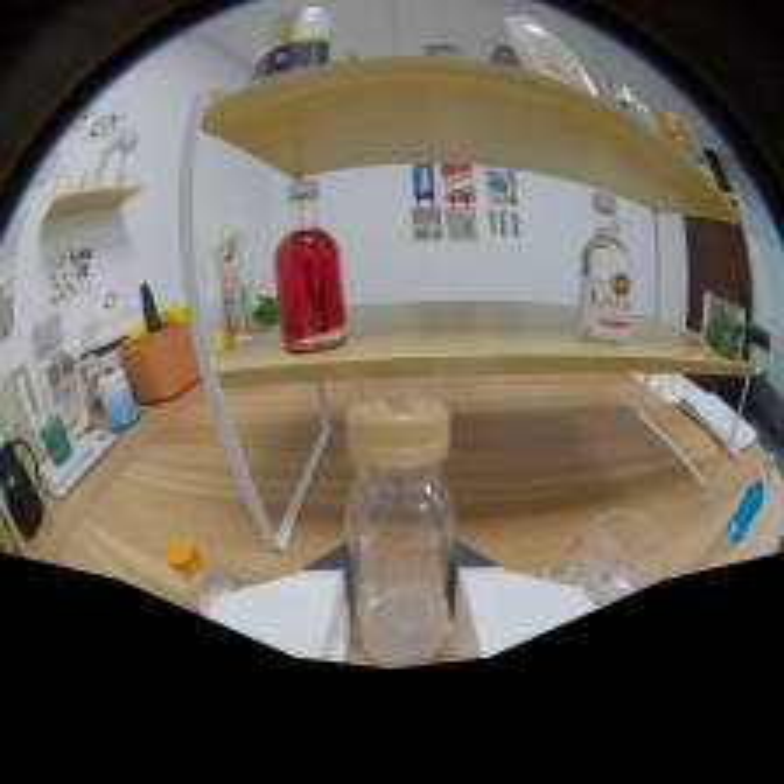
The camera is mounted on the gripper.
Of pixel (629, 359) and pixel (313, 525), pixel (313, 525) is lower.
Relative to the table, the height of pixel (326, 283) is 7.8 inches.
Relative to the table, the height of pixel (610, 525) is 2.7 inches.
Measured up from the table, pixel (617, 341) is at 6.5 inches.
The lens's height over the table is 8.0 inches.
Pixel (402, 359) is 6.3 inches above the table.
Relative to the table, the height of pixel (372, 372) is 6.0 inches.
